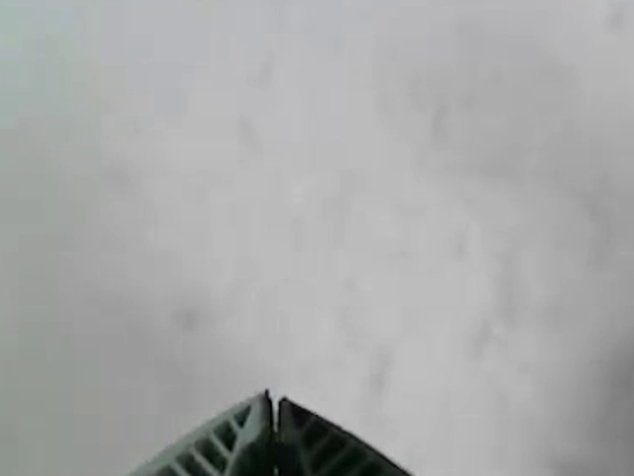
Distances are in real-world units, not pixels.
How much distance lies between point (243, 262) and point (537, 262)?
67mm

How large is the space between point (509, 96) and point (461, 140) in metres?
0.01

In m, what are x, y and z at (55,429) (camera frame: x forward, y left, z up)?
(0.177, 0.061, -0.044)

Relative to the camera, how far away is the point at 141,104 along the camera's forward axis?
0.20 meters

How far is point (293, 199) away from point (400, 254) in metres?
0.03

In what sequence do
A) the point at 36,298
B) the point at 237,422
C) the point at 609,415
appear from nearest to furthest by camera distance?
the point at 237,422 → the point at 609,415 → the point at 36,298

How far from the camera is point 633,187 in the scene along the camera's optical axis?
17.5cm

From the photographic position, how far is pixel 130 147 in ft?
0.63

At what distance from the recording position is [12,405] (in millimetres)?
180

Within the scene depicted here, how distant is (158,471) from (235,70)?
0.12m

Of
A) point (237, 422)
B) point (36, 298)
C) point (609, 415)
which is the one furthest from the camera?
point (36, 298)

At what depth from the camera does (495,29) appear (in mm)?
188

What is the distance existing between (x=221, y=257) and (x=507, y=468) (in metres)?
0.08

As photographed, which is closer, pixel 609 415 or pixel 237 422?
pixel 237 422

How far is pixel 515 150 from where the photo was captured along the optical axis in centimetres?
18.0

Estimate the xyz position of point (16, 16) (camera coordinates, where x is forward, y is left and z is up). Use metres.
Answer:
(0.205, 0.079, 0.058)

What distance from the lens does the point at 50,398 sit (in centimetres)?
17.9

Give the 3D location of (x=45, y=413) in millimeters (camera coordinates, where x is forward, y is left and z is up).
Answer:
(178, 64, -41)

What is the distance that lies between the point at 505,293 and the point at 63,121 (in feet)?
0.38

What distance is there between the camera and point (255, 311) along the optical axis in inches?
7.03

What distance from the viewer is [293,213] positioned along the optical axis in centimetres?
18.3
